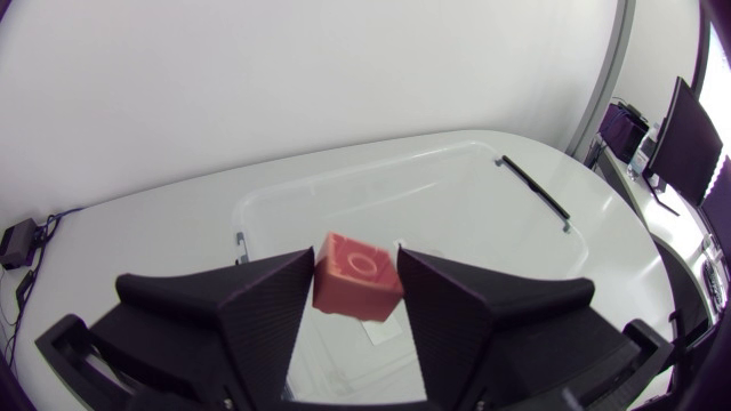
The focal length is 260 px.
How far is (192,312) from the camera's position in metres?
0.036

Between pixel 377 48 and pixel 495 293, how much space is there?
1.610ft

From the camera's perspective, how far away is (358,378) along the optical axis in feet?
0.769

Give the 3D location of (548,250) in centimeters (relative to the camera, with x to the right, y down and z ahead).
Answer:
(21.1, 7.0, 21.8)

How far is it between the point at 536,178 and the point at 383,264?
62.7cm

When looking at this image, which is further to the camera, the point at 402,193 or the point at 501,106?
the point at 501,106

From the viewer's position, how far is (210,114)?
15.94 inches

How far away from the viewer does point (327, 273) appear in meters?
0.090

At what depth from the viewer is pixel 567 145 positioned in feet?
3.776

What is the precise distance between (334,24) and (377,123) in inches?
9.77

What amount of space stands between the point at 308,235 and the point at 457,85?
0.542m

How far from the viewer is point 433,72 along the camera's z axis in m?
0.528

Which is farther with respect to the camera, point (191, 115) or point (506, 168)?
point (191, 115)

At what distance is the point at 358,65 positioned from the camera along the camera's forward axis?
457 mm

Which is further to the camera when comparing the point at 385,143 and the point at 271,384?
the point at 385,143

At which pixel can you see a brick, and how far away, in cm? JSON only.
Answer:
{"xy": [356, 275], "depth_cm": 9.2}

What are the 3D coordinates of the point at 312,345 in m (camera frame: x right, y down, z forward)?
(-0.050, 0.188, 0.262)

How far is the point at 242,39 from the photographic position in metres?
0.343
